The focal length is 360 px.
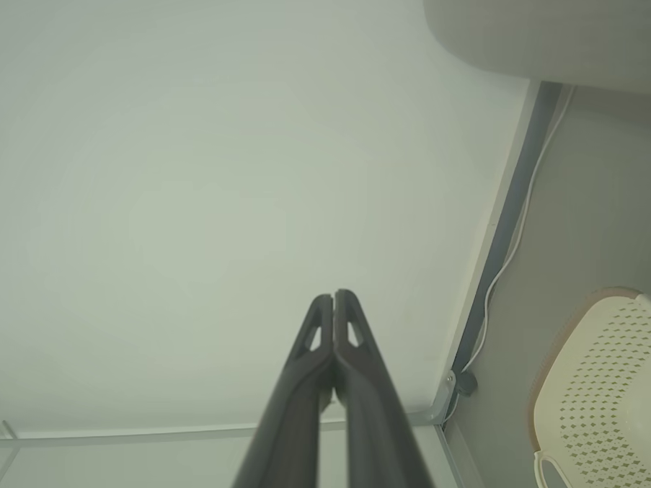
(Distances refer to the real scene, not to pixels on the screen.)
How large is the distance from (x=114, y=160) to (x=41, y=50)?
0.630 feet

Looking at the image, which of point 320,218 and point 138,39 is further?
point 320,218

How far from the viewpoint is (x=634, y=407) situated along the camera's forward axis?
1.600ft

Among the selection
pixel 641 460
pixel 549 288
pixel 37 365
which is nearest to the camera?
pixel 641 460

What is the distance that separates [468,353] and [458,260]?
313mm

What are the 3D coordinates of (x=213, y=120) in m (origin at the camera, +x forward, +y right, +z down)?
(0.656, -0.203, -0.224)

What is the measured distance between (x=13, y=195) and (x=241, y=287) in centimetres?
46.6

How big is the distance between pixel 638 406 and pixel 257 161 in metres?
0.746

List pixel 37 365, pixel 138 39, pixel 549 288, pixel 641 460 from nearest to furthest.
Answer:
pixel 641 460, pixel 138 39, pixel 549 288, pixel 37 365

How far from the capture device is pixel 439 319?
0.942 meters

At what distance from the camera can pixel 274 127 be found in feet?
2.215

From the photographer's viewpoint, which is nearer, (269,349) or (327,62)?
(327,62)

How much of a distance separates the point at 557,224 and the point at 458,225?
0.659ft

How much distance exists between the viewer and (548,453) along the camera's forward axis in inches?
19.03

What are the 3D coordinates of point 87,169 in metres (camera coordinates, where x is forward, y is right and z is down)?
(0.665, -0.444, -0.139)

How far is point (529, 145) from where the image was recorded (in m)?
0.743

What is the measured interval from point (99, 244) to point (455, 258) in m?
0.795

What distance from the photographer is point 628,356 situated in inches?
18.46

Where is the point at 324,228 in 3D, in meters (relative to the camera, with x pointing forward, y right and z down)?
(0.781, -0.004, -0.034)

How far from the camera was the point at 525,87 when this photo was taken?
2.290 feet

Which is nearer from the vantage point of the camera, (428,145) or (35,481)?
(428,145)

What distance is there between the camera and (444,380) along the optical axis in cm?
102.5

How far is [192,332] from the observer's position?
0.857 m
